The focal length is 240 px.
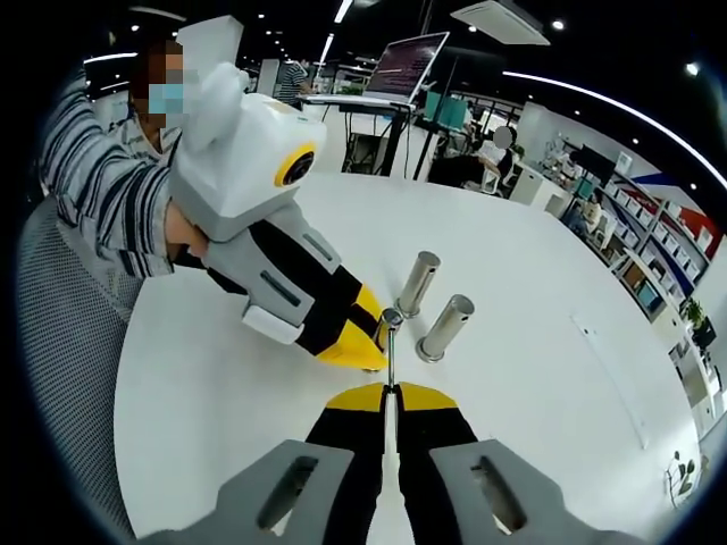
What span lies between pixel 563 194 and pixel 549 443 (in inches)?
153.19

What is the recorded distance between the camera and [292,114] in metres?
0.086

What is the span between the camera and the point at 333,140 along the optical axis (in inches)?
65.35

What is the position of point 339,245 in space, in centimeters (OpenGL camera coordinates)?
(-4.6, 3.8, -28.7)

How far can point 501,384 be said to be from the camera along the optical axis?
188 millimetres

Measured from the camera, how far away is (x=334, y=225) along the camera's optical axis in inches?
12.57

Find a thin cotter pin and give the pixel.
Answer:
(391, 354)

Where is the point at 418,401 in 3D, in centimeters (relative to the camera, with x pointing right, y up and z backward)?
(1.7, -5.1, -8.8)

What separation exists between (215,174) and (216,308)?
0.146 m

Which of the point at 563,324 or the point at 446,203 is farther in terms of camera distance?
the point at 446,203

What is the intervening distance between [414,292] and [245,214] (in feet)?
0.496

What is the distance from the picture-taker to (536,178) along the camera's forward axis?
2459 mm

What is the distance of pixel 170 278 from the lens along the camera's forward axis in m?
0.185

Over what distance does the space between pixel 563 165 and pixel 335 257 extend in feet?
15.475

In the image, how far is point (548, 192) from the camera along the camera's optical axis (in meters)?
2.542

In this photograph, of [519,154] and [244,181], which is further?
[519,154]

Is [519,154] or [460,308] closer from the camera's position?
[460,308]

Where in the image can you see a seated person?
(125, 169)

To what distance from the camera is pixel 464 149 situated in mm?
2086
